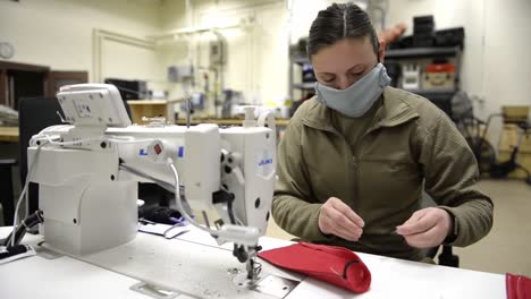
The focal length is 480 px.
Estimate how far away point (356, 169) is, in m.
1.225
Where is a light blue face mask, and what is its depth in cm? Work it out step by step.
Pixel: (355, 93)
Edge pixels: (325, 104), (389, 80)
Apparent size = √((389 - 325)² + (104 - 80)²) = 68 px
Real size ≈ 17.1 cm
Distance = focal length · real size / apparent size = 480 · 17.1 / 68 = 120.7 cm
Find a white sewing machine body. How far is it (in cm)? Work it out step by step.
Pixel: (146, 151)
Edge pixels: (33, 171), (274, 178)
Apparent size = √((274 - 33)² + (178 - 171)²) = 241 px
Real size ≈ 51.0 cm
Distance = focal length · real size / apparent size = 480 · 51.0 / 241 = 101.6 cm
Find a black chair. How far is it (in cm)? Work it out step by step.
Pixel: (31, 127)
Edge pixels: (28, 211), (39, 97)
Apparent size = √((39 - 28)² + (211 - 97)²) = 115 px
Real size ≈ 40.3 cm
Distance = focal length · real size / apparent size = 480 · 40.3 / 115 = 168.2 cm
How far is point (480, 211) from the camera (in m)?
1.094
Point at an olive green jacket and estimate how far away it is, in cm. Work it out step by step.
Pixel: (379, 173)
Edge pixels: (277, 169), (477, 178)
Apparent size = √((477 - 277)² + (178 - 169)²) = 200 px
Real size ≈ 50.3 cm
Distance = focal length · real size / apparent size = 480 · 50.3 / 200 = 120.7 cm
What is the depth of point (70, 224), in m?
1.091
